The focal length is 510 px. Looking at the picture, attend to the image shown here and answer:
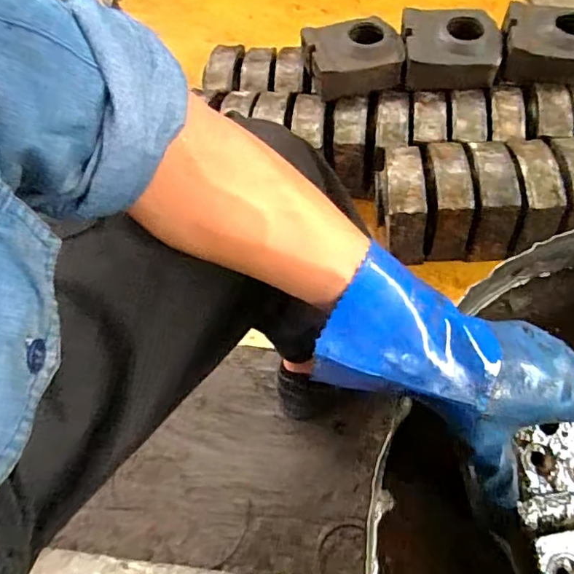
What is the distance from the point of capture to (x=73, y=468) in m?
0.434

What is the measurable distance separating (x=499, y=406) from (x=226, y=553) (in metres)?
0.544

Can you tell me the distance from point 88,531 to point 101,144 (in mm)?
688

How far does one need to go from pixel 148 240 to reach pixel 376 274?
17.3 centimetres

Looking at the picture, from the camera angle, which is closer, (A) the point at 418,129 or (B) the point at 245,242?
(B) the point at 245,242

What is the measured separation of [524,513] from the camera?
0.375 meters

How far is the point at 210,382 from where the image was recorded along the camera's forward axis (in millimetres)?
894

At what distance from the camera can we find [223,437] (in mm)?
848

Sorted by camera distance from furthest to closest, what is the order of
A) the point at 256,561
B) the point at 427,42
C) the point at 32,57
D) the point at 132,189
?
the point at 427,42, the point at 256,561, the point at 132,189, the point at 32,57

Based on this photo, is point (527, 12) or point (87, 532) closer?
point (87, 532)

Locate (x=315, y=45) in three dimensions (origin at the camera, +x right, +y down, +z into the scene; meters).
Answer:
(0.057, -0.475, 0.962)

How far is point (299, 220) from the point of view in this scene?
1.111ft

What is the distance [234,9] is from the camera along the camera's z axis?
1559mm

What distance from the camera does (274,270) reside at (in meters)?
0.349

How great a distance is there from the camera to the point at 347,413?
80.3cm

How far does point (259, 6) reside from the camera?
4.924 ft

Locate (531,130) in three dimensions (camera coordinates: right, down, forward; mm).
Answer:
(457, -293, 895)

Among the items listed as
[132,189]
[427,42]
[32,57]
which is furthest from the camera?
[427,42]

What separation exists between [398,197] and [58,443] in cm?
62.0

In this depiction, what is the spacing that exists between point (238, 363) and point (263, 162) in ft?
2.000

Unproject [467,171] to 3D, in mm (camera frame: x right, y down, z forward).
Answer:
(314, -201, 850)

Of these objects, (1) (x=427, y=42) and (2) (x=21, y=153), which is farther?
(1) (x=427, y=42)
